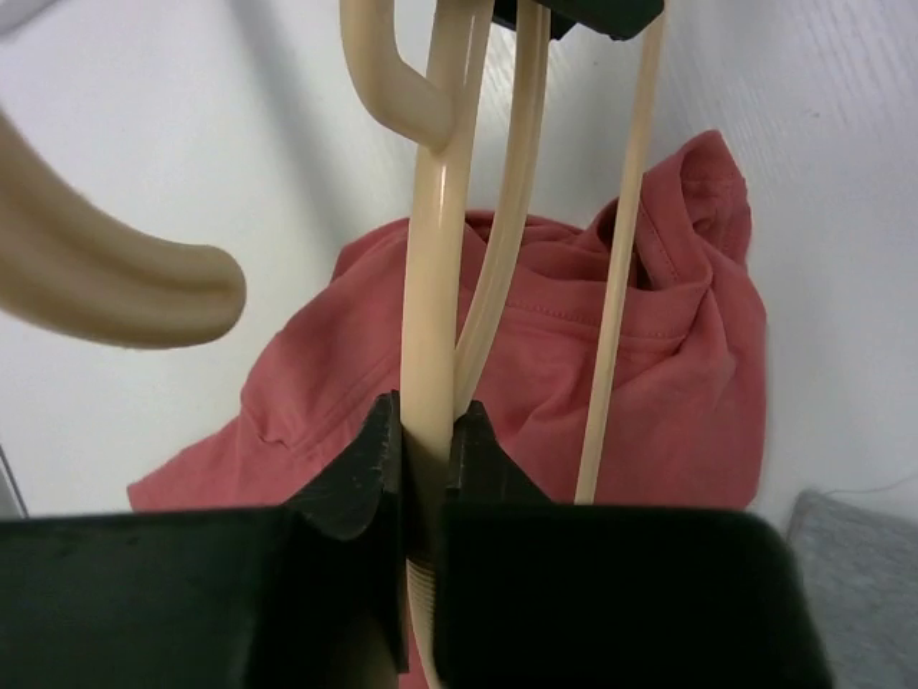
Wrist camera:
### How far do I shift left or right to line up with the grey garment at column 855, row 553? [centimeters] Round it.
18 cm to the right.

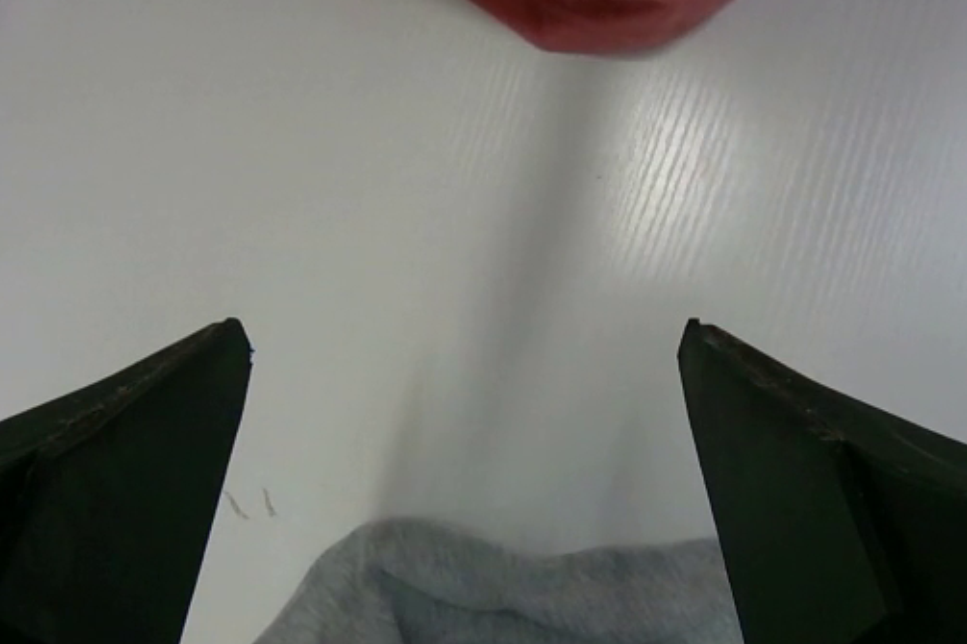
### How far do I shift left or right to line up with the grey garment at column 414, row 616? [centimeters] Round it.
3 cm to the left.

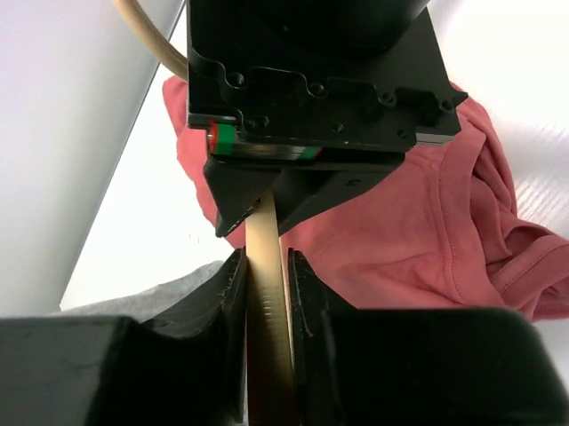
### How far do I shift left or right to line up with the grey garment at column 145, row 305? [centimeters] Round it.
14 cm to the left.

